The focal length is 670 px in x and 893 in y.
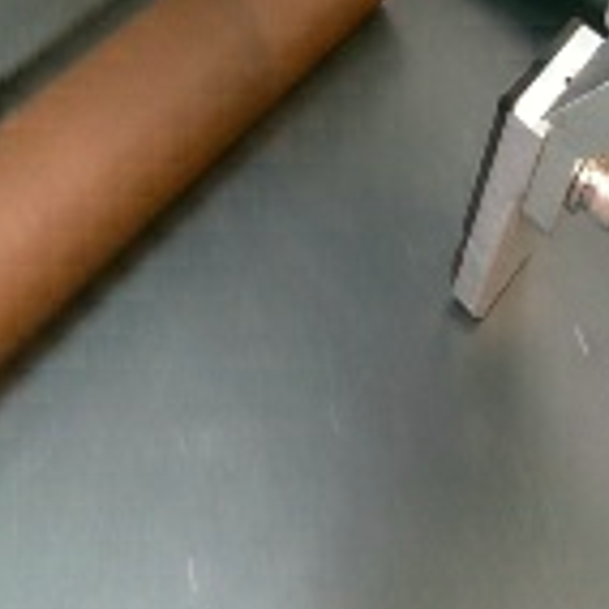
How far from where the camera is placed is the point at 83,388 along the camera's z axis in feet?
0.423

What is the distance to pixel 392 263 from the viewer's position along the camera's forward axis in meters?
0.139

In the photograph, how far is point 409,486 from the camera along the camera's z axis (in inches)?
4.64

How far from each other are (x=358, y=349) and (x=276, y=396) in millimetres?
17

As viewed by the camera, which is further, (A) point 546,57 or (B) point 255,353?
(B) point 255,353

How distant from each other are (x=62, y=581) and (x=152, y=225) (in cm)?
5.6

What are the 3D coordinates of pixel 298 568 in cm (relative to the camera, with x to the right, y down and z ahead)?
(-0.1, 3.2, 11.3)

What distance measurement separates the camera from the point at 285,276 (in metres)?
0.139

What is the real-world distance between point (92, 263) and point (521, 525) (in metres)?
0.085

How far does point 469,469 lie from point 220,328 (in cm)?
5.1

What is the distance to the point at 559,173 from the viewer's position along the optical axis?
106mm

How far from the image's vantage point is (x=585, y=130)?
0.105 metres

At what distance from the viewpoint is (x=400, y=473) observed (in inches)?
4.69

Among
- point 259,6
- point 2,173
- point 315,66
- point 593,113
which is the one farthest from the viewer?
point 315,66

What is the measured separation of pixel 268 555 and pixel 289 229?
5.3cm

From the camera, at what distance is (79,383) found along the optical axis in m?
0.130

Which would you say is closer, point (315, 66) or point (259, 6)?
point (259, 6)

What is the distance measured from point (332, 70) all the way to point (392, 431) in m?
0.074

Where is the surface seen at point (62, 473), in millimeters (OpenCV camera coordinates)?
(-44, 23, 122)

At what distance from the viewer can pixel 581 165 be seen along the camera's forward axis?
10.8 cm

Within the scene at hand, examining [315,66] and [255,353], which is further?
[315,66]

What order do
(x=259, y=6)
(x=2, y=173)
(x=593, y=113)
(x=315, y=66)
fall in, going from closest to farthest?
(x=593, y=113) < (x=2, y=173) < (x=259, y=6) < (x=315, y=66)

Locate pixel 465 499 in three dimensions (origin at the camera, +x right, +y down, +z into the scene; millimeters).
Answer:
(27, 25, 117)
